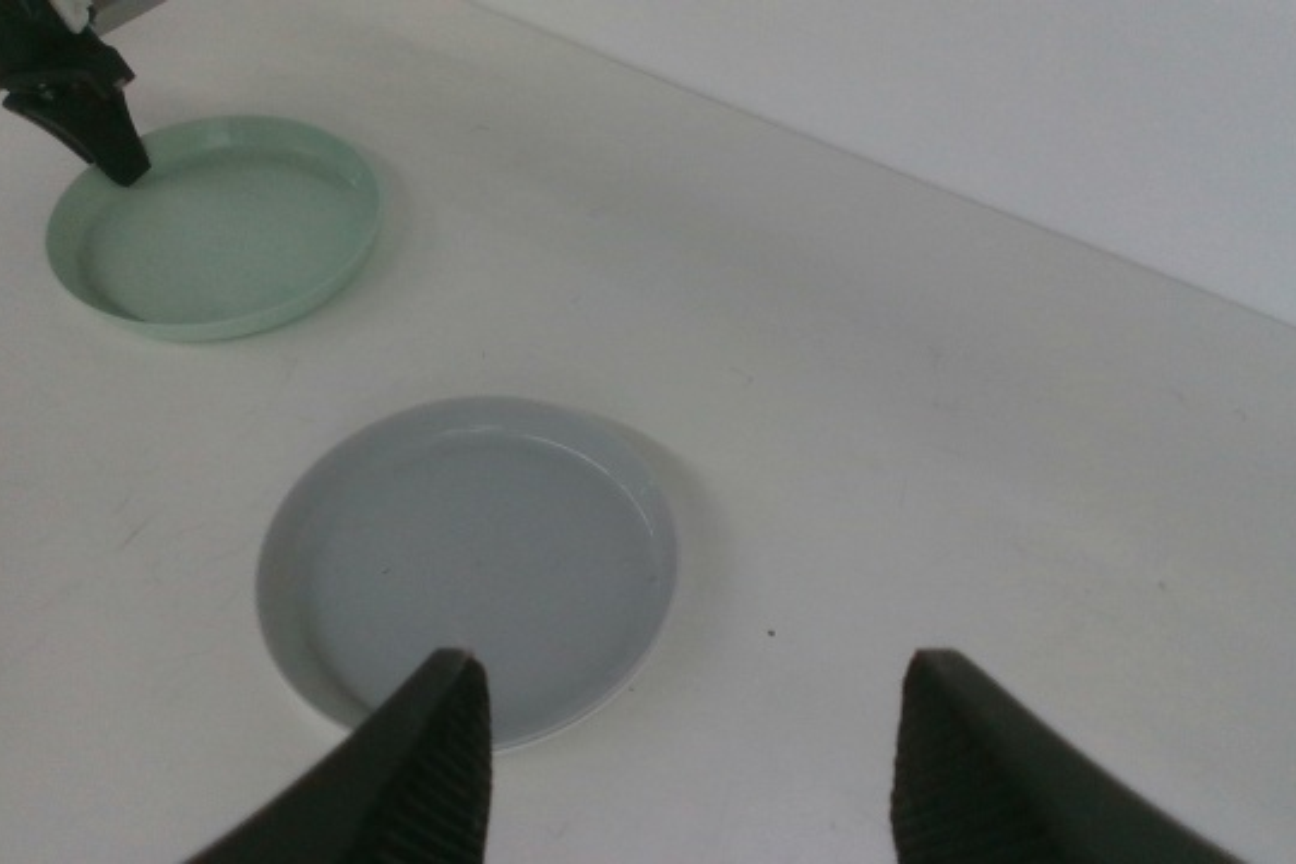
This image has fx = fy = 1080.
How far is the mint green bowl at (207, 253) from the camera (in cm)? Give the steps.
Physical size ≈ 18.9 cm
Edge pixels: (49, 229), (378, 229)
Size in pixels = 378 − 49 = 329 px
Distance = focal length × physical size ÷ size in pixels = 1080 × 18.9 ÷ 329 = 62.0 cm
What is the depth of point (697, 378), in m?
0.580
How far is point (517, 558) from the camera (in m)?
0.504
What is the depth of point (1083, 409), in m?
0.568
